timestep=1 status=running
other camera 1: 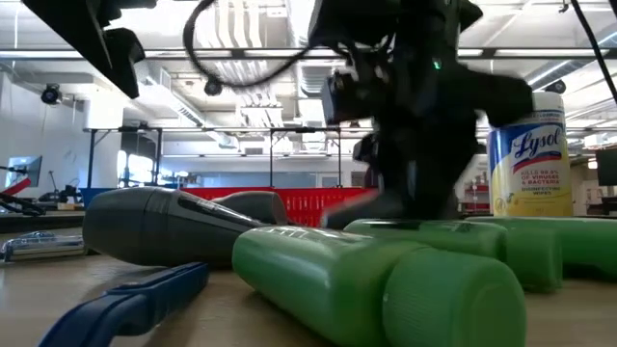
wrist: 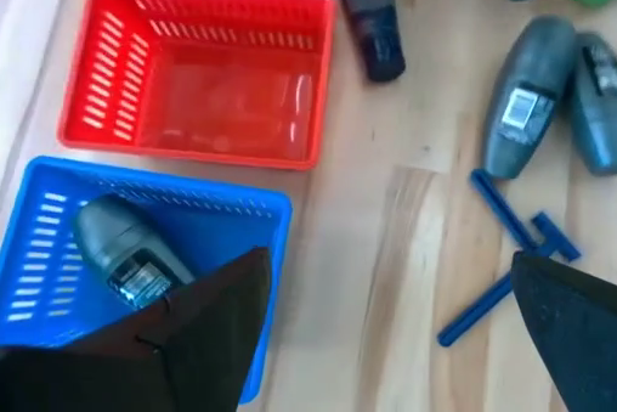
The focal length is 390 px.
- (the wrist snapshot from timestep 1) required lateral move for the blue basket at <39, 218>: left
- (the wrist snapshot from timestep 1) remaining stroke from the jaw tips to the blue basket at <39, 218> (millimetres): 114
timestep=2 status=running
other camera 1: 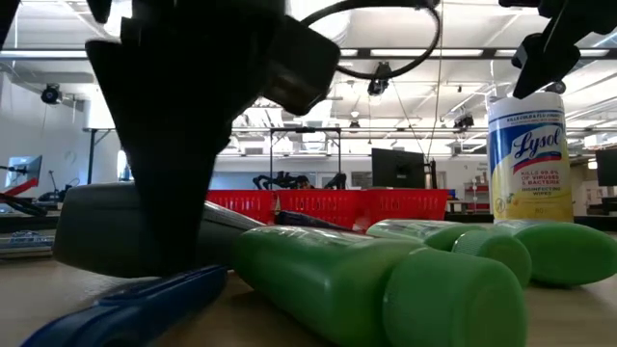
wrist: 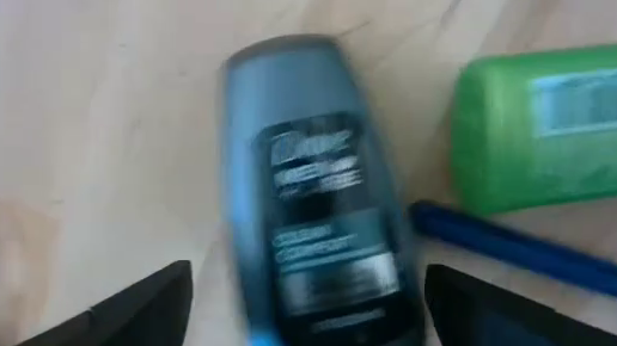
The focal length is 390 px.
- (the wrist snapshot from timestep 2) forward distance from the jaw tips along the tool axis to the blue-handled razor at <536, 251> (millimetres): 51
